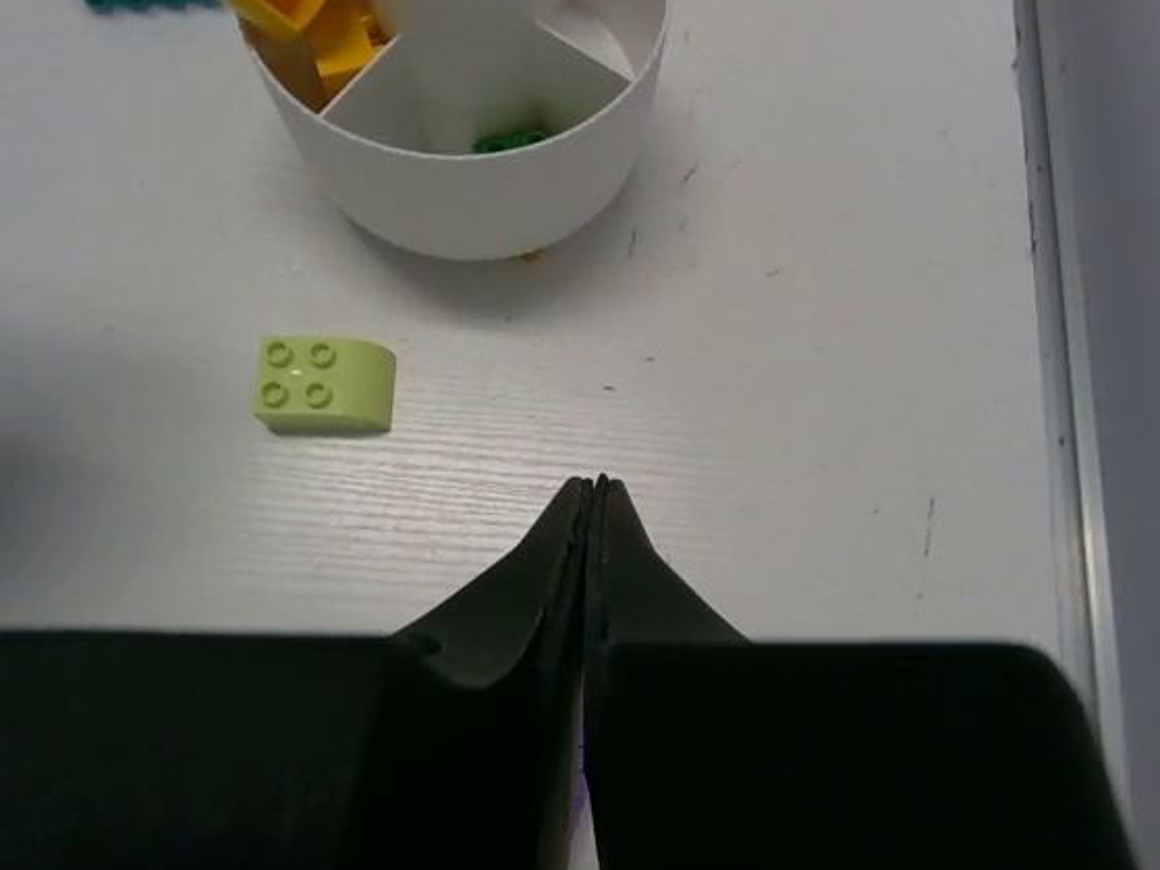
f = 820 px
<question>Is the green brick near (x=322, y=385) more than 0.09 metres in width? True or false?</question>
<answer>false</answer>
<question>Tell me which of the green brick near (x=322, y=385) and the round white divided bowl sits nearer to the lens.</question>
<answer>round white divided bowl</answer>
